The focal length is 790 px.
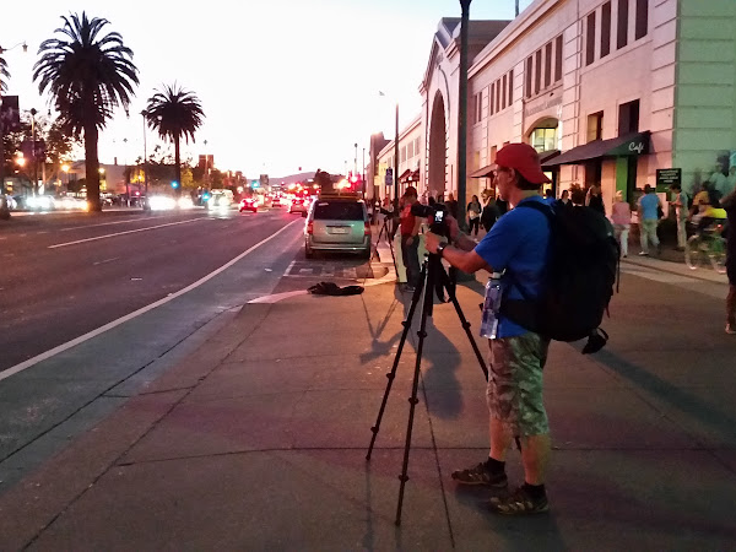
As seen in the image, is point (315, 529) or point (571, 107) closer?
point (315, 529)

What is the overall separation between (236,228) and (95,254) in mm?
16473

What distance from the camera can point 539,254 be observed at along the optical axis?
3869 mm

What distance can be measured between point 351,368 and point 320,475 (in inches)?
114

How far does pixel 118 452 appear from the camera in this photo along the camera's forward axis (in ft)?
17.7

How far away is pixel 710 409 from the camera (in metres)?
5.98

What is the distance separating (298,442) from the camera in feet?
17.7

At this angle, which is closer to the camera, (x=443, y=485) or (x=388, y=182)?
(x=443, y=485)

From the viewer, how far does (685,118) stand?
20511 mm

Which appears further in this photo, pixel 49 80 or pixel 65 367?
pixel 49 80

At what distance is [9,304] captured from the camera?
40.6 ft

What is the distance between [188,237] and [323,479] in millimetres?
26901

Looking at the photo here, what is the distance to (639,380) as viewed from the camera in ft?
22.6

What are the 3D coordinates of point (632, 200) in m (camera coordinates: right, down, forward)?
(7.90, -2.26, 23.82)

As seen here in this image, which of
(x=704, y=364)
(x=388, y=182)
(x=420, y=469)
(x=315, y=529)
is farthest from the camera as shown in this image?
(x=388, y=182)

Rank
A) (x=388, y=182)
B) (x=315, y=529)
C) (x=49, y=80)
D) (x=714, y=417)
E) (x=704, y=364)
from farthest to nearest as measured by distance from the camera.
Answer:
(x=49, y=80), (x=388, y=182), (x=704, y=364), (x=714, y=417), (x=315, y=529)

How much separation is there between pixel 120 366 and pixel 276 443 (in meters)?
3.63

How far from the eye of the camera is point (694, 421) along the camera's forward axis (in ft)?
18.6

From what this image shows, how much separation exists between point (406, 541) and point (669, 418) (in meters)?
2.72

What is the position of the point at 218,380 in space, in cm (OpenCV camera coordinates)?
(-139, 98, 737)

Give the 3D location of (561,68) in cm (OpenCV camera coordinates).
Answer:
(752, -810, 3097)

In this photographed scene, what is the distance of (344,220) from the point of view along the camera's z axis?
71.8ft

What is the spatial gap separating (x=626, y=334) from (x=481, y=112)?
135 feet
